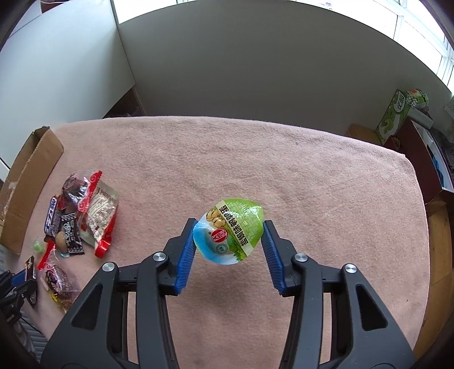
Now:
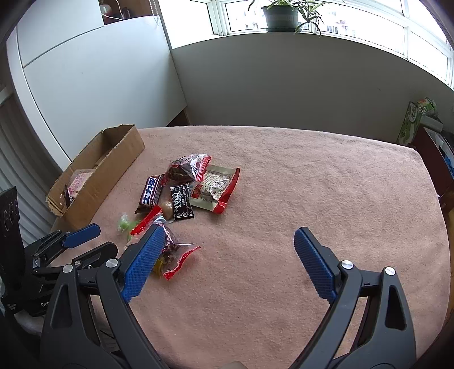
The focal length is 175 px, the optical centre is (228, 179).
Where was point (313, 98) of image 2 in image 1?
[277, 73]
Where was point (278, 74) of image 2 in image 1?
[235, 45]
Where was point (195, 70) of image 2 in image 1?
[142, 45]
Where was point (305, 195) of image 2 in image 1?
hidden
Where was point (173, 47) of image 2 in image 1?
[120, 21]
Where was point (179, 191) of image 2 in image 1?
[68, 221]
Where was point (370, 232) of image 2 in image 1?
hidden
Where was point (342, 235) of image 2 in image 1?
[261, 313]
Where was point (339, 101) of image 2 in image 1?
[311, 79]
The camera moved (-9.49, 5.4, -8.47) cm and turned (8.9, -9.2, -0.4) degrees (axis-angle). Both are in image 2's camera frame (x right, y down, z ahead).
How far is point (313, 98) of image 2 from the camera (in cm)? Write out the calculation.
Match in image 1: (277, 73)
Lens distortion: too large to triangulate
Depth by eye ≈ 60.5 cm
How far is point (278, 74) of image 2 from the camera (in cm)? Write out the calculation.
Match in image 1: (235, 45)
Lens distortion: too large to triangulate
Depth by eye ≈ 58.5 cm
